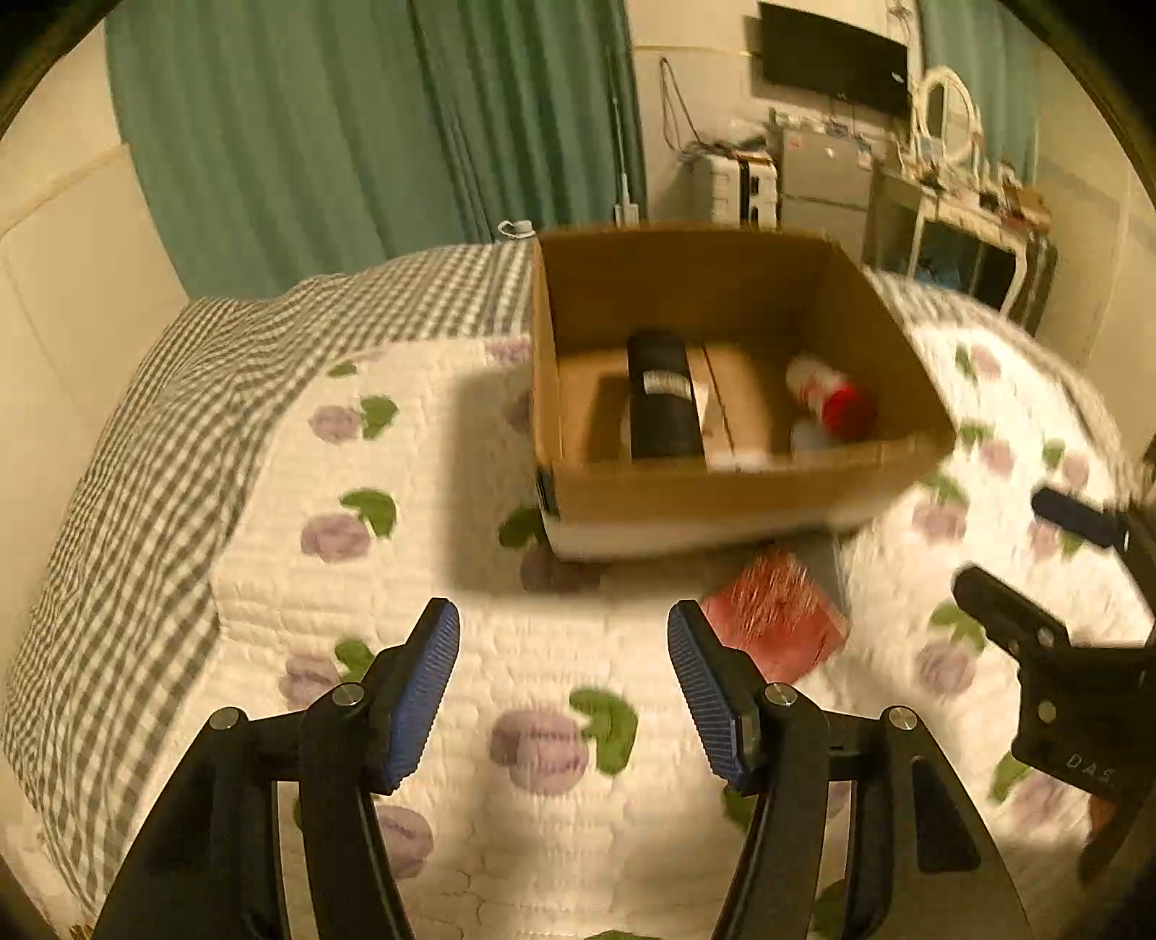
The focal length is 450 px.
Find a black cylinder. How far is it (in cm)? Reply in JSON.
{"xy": [662, 398], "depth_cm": 24.5}
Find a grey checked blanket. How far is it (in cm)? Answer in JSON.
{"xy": [181, 406], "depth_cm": 29.5}
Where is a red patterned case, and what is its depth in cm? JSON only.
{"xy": [774, 615], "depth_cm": 20.0}
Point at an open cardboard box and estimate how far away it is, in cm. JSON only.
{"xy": [730, 500], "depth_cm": 17.9}
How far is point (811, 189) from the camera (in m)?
1.200
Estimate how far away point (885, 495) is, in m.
0.193
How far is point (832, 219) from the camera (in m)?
1.270
